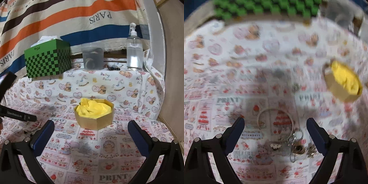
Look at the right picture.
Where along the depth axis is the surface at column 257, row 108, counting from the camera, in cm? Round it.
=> 16 cm or so.
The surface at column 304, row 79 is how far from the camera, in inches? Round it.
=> It's 8 in away.
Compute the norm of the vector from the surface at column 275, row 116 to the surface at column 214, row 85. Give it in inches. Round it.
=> It comes to 7 in.
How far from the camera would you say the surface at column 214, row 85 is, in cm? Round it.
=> Somewhere near 18 cm.
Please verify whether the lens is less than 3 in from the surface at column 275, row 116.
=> No.
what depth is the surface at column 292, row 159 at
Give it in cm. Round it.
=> Estimated at 11 cm.
